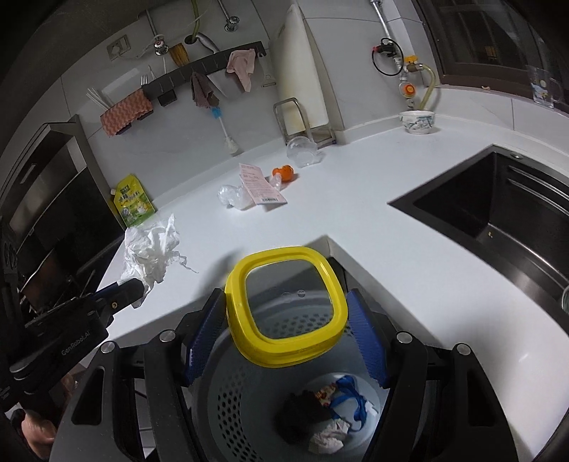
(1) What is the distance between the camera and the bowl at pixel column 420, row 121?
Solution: ~17.2 inches
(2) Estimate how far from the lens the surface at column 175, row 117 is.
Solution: ~23.1 inches
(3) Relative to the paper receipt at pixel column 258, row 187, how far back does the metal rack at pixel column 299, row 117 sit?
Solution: ~6.3 inches
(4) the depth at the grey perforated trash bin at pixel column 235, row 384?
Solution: ~10.7 inches
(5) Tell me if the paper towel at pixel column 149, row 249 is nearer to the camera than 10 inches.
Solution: Yep
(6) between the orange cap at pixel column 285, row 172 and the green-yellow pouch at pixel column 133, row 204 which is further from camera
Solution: The green-yellow pouch
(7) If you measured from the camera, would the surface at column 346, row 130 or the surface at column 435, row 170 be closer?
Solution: The surface at column 435, row 170
